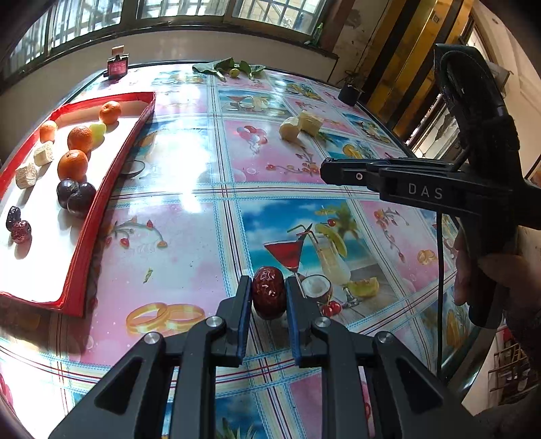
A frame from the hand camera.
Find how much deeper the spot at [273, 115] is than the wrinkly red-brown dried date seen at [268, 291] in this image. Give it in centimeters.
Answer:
19 centimeters
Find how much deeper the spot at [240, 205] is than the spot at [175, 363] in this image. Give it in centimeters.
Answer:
12 centimeters
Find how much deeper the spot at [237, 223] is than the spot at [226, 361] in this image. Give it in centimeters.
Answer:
10 centimeters
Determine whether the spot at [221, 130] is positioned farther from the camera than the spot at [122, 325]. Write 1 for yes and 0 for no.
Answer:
1
